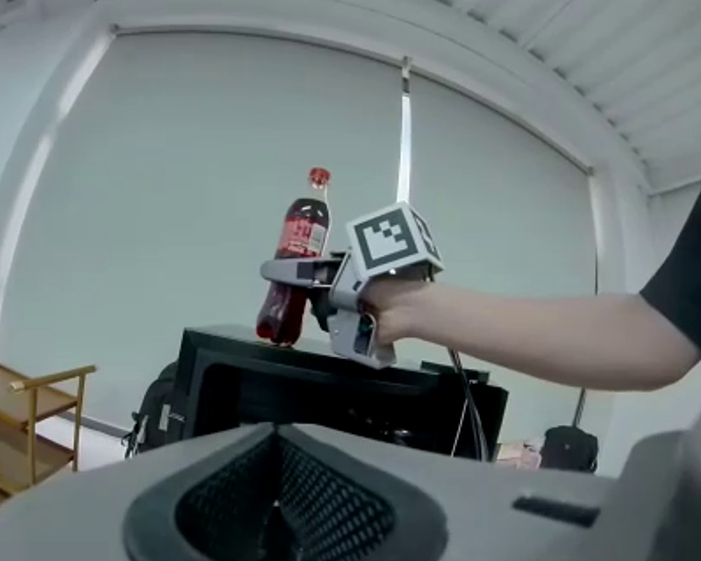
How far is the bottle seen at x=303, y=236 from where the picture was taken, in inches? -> The depth is 13.4 inches.
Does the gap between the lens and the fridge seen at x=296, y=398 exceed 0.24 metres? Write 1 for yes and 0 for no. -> 1
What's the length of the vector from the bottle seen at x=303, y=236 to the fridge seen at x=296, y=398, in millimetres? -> Roughly 409 millimetres in a straight line.
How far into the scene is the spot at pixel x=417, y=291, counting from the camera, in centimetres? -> Close to 27.4 centimetres.
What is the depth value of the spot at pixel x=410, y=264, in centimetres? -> The depth is 26.1 centimetres.
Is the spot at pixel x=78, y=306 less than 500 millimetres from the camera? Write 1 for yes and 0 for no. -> 0
